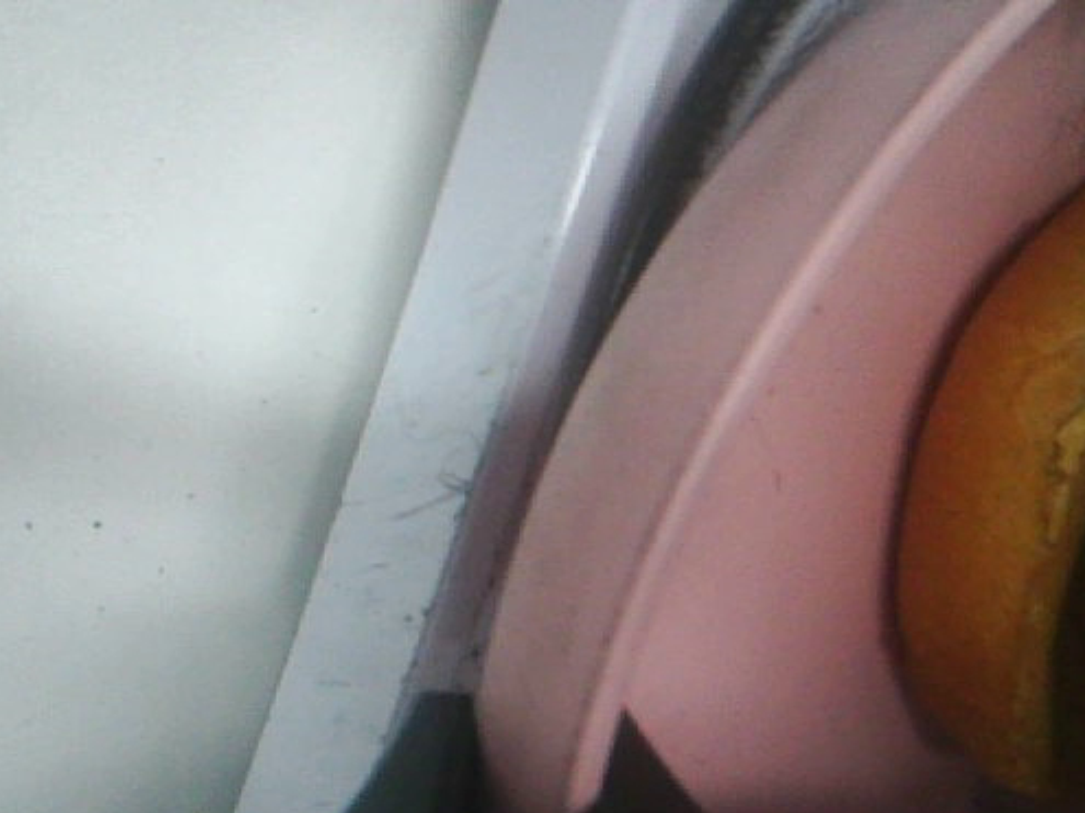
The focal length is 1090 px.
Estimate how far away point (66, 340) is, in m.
0.154
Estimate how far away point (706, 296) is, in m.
0.081
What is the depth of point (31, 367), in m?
0.152
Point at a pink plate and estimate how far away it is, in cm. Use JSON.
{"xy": [772, 551], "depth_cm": 11.5}
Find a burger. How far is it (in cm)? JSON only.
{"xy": [1035, 505], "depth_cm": 11.7}
